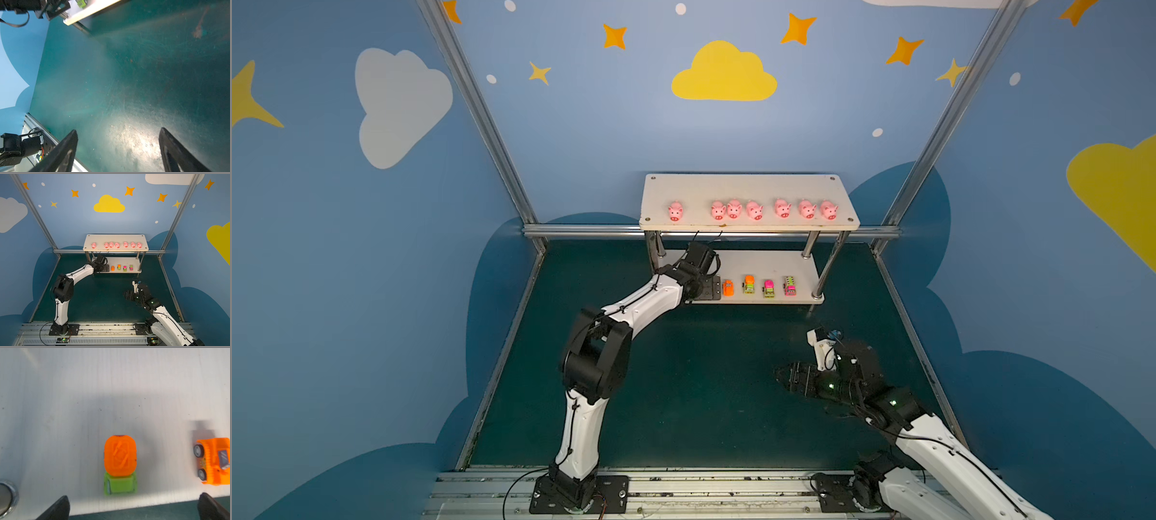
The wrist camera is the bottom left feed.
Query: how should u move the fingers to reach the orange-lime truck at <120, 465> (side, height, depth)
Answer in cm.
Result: left by 1 centimeter, up by 2 centimeters, forward by 1 centimeter
